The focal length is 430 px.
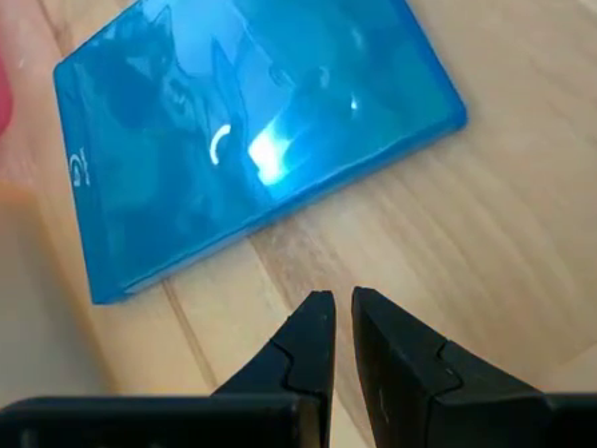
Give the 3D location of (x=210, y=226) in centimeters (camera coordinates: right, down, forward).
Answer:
(-3.5, 0.1, 17.2)

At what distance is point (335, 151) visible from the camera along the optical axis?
0.508 feet

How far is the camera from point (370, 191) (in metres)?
0.160

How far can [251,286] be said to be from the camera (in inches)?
6.87

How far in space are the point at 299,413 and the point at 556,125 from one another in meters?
0.139

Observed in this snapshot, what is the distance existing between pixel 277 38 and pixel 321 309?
5.01 inches

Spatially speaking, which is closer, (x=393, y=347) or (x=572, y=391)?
(x=393, y=347)

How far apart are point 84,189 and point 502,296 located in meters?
0.186

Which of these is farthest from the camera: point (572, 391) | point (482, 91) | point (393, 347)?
point (482, 91)

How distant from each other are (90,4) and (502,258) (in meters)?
0.264

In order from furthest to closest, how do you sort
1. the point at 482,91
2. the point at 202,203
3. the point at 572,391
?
the point at 202,203, the point at 482,91, the point at 572,391

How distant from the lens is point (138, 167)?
0.195m

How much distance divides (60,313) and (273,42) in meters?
0.161

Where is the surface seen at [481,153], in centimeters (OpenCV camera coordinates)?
(6.2, -2.4, 14.6)

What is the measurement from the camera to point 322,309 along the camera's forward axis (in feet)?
0.297

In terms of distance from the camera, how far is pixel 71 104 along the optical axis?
8.72 inches

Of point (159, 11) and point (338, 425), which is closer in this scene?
point (338, 425)

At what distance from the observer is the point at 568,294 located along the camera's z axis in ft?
0.420

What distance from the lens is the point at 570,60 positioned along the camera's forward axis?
13.9cm

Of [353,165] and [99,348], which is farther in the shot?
[99,348]

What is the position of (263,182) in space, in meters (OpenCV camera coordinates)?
(-0.013, -0.016, 0.165)

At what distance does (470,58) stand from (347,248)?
0.080 meters

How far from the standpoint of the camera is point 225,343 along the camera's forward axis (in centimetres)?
17.5
